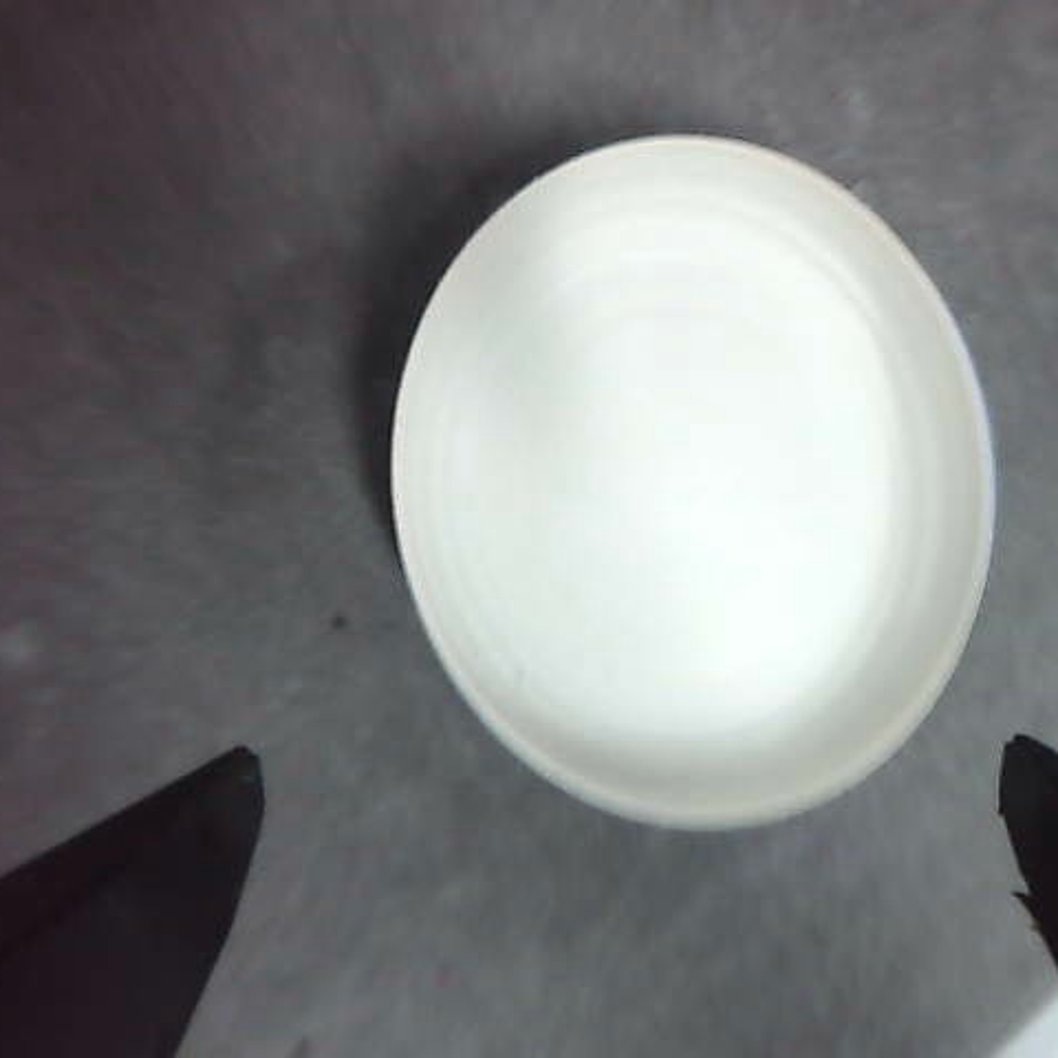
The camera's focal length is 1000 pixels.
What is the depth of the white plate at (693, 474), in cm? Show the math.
Physical size ≈ 20.7 cm
Edge pixels: (672, 138), (713, 827)
Apparent size = √((713 - 672)² + (827 - 138)²) = 690 px
Depth = focal length × physical size / apparent size = 1000 × 20.7 / 690 = 30.0 cm
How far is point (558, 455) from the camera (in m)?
0.303
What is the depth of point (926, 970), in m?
0.363
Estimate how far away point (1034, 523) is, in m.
0.385
